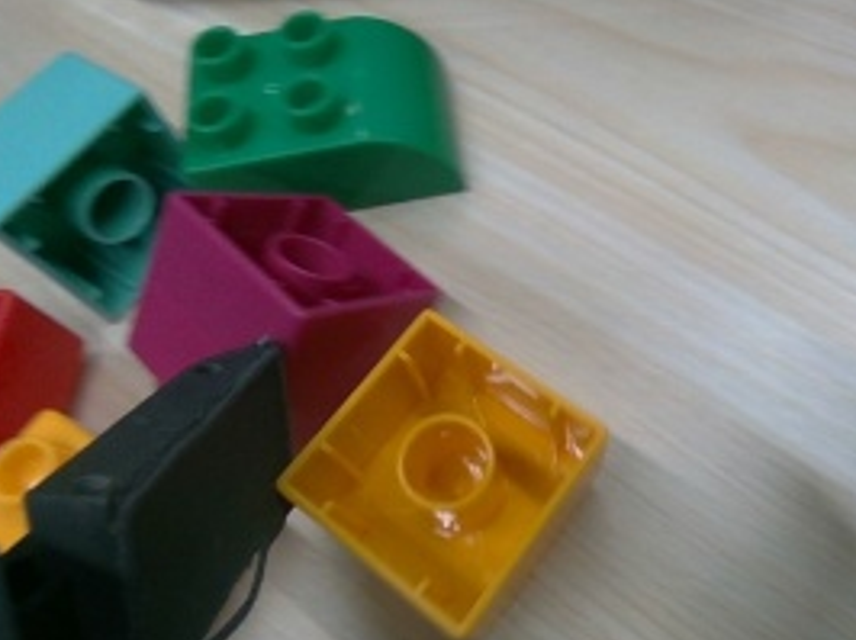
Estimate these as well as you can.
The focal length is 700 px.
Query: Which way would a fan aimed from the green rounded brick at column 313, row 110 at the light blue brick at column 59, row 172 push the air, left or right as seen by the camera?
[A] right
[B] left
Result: B
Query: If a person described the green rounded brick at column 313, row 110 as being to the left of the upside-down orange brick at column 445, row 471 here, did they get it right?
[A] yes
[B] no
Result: A
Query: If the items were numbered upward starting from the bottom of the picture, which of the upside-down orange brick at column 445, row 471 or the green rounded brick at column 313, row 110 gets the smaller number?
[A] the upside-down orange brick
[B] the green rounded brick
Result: A
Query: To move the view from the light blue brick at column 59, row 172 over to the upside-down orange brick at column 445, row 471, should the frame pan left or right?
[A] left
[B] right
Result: B
